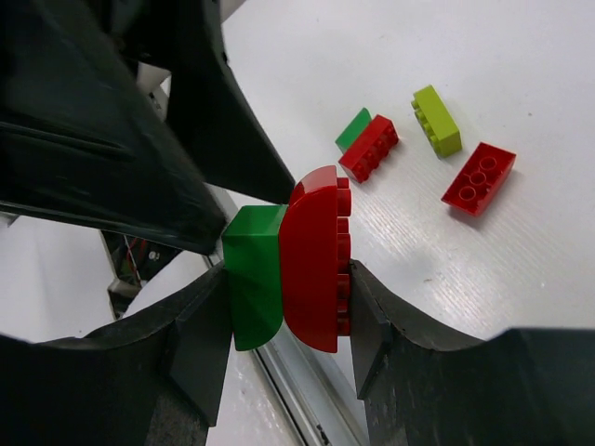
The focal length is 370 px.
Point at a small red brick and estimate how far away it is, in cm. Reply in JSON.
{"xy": [369, 149], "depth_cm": 35.4}
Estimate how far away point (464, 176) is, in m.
0.313
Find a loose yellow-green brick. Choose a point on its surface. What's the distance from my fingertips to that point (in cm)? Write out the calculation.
Where the fingertips would meet: at (291, 267), depth ≈ 14.9 cm
Loose yellow-green brick: at (436, 120), depth ≈ 33.4 cm
Forward = object depth - fingertip depth = 33.4 - 14.9 = 18.5 cm
Right of the fingertips ≈ 12.6 cm
Down from the fingertips ≈ -11.1 cm
Straight-line distance = sqrt(forward^2 + right^2 + down^2) = sqrt(18.5^2 + 12.6^2 + (-11.1)^2) = 25.0 cm
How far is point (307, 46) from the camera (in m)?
0.498
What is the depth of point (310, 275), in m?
0.120
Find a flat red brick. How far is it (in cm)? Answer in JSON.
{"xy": [478, 177], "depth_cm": 31.0}
